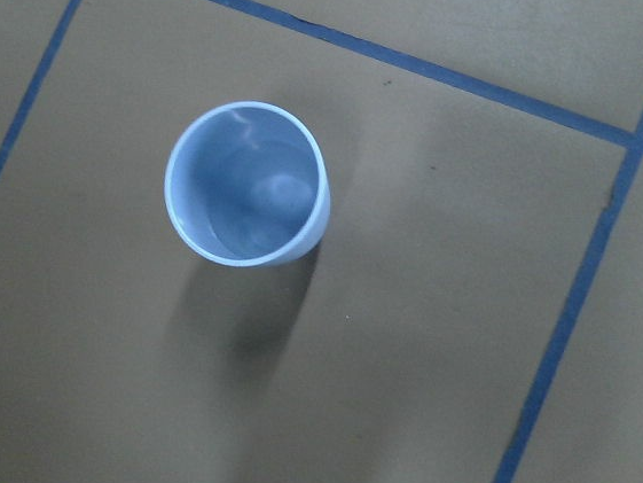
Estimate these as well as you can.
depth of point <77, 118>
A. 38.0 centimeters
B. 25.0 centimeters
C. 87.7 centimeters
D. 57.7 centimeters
A

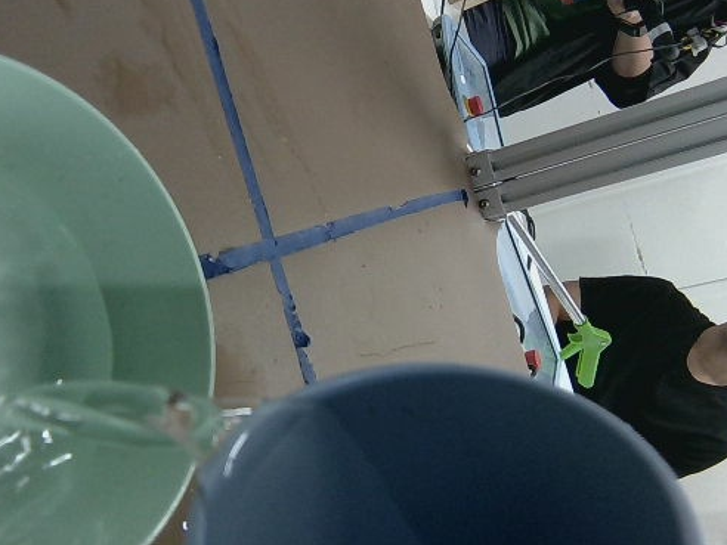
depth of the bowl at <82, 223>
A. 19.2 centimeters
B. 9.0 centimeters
A

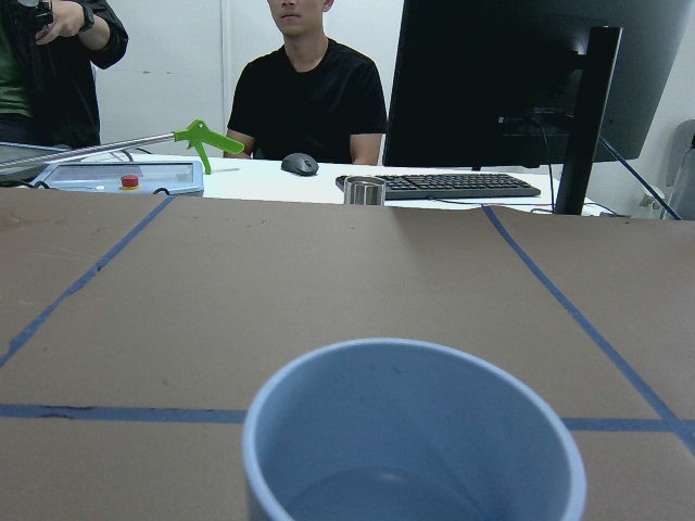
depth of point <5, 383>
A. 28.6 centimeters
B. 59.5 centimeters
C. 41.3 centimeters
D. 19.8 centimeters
A

